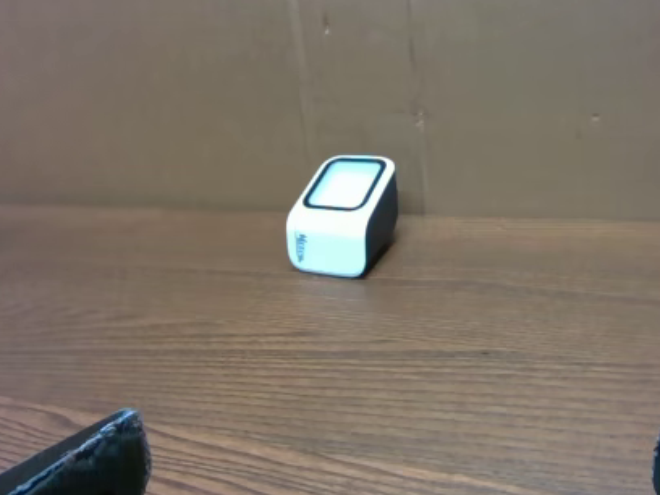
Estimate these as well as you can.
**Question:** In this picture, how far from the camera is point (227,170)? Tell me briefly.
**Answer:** 748 mm, roughly.

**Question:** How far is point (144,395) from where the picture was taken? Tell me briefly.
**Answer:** Depth: 416 mm.

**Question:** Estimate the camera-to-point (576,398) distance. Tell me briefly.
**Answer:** I'd say 333 mm.

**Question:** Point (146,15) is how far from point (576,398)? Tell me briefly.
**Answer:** I'd say 663 mm.

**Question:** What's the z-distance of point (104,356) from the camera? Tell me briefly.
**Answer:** I'd estimate 474 mm.

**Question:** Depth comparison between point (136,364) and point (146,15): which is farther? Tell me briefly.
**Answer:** That would be point (146,15).

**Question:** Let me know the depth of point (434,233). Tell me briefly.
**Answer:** 592 mm, roughly.

